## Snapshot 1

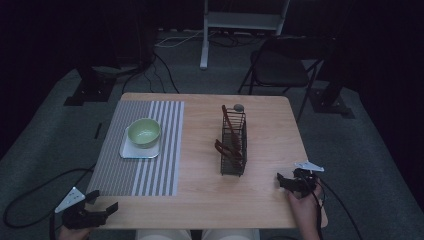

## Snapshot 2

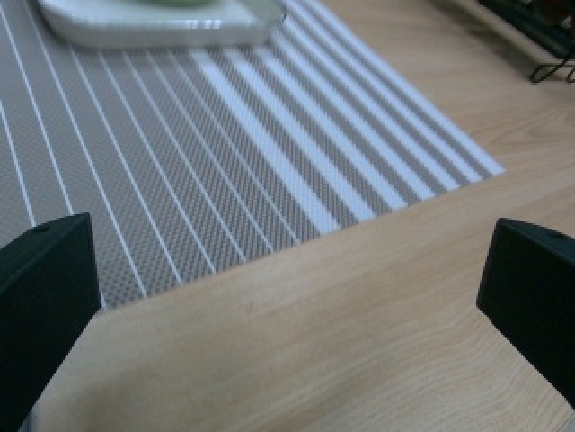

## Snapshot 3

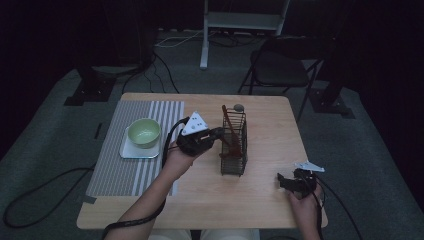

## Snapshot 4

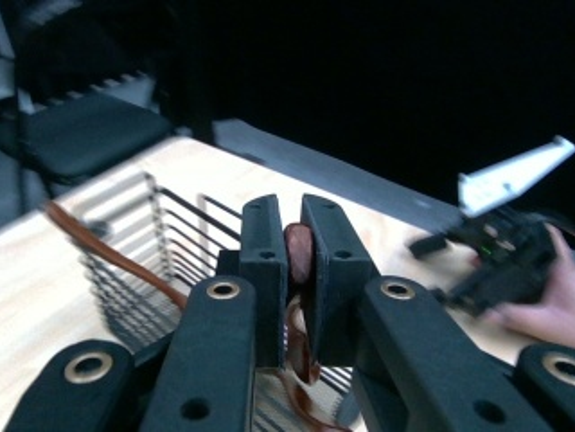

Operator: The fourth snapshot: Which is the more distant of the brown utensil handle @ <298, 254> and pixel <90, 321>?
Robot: Pixel <90, 321>, I'd say.
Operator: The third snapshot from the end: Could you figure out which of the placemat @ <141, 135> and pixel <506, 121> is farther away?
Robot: pixel <506, 121>
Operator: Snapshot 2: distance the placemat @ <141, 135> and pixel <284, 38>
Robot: Close to 0.152 m.
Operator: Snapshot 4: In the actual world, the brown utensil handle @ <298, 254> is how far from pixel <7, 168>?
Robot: My estimate is 1.897 m.
